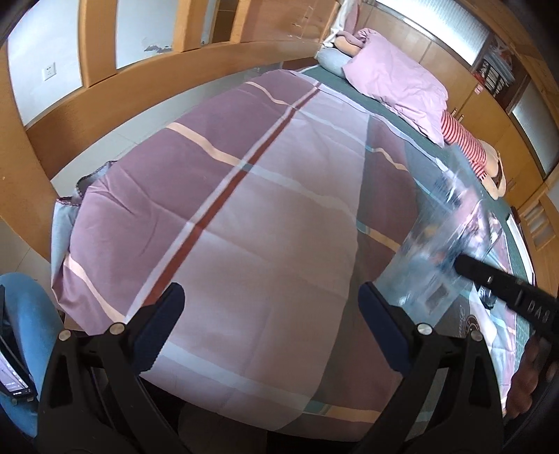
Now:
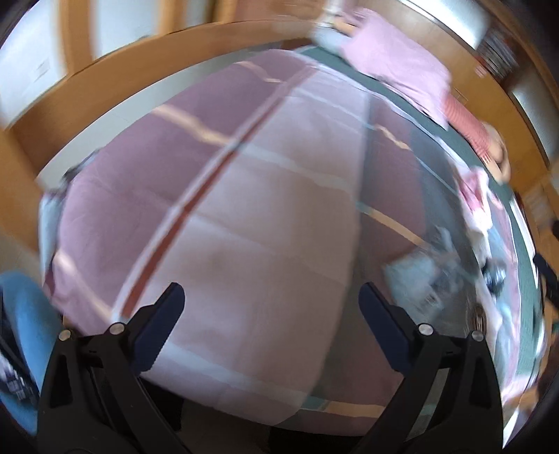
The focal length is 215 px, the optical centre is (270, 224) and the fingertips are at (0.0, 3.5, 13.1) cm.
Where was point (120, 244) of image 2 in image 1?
[134, 255]
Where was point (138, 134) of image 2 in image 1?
[152, 149]
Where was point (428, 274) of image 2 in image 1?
[421, 287]
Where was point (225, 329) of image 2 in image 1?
[233, 336]
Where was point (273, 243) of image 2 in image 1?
[278, 260]
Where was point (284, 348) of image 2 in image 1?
[288, 355]
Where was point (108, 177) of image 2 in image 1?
[122, 189]
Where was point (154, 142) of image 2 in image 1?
[167, 158]
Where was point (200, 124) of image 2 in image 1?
[210, 143]
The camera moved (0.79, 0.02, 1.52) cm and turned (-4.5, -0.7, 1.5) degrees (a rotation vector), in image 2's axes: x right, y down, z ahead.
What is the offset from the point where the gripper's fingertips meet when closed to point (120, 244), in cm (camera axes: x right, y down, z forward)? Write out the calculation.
Match in image 1: (134, 255)
Lens distortion: too large to triangulate
Depth by eye ≈ 14.0 cm
Right of the camera ≈ -12.0 cm
Down from the camera ≈ 1.6 cm
Offset = (right, down, depth) − fingertips = (-12.0, 1.6, 14.0) − (0.0, 3.5, 13.1) = (-12.0, -1.9, 0.9) cm
Is that point where the fingertips would close? no
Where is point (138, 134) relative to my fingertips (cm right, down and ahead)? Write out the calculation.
Match in image 1: (152, 149)
Lens distortion: too large to triangulate
Depth by eye ≈ 17.9 cm
Right of the camera ≈ -13.8 cm
Down from the camera ≈ -9.4 cm
Offset = (right, down, depth) − fingertips = (-13.8, -9.4, 17.9) − (0.0, 3.5, 13.1) = (-13.8, -12.9, 4.8) cm
Is that point where the fingertips would close? no
